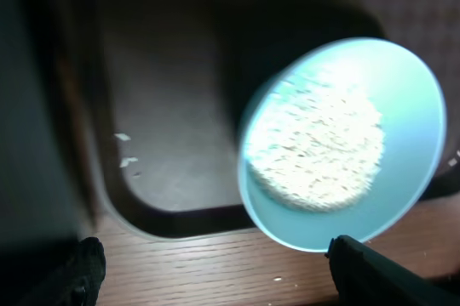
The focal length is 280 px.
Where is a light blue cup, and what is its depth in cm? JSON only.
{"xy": [397, 79], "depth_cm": 15.5}
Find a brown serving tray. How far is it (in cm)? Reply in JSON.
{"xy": [174, 59], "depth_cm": 15.9}
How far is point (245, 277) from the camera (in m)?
0.229
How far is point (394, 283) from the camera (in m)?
0.064
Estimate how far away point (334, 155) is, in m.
0.183
